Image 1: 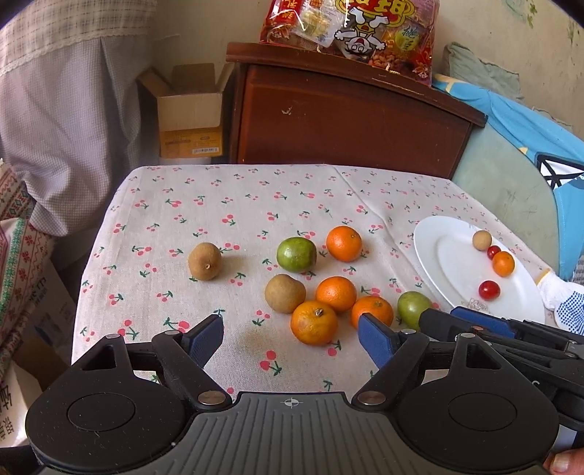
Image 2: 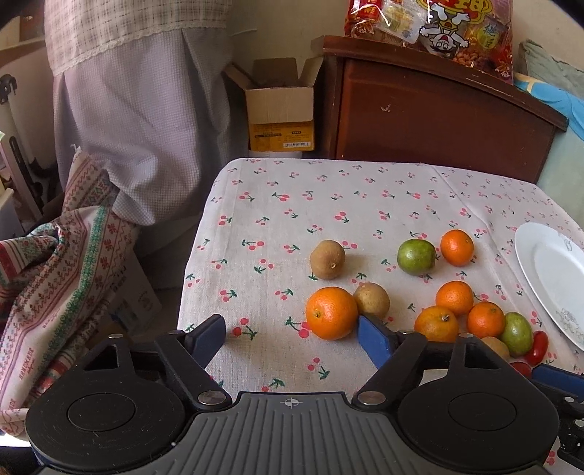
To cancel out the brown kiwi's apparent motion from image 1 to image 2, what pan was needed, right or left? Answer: Right.
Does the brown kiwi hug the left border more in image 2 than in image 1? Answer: No.
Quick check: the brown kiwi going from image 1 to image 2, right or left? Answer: Right.
